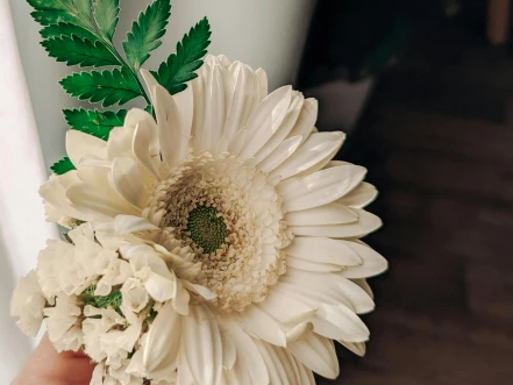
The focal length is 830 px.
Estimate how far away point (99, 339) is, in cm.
21.0
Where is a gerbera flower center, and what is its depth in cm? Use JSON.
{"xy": [222, 226], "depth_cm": 22.6}
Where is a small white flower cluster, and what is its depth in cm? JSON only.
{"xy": [112, 326], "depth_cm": 21.1}
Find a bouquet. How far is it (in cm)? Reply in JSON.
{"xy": [191, 222], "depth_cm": 22.1}
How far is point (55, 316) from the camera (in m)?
0.22
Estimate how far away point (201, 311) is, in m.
0.21
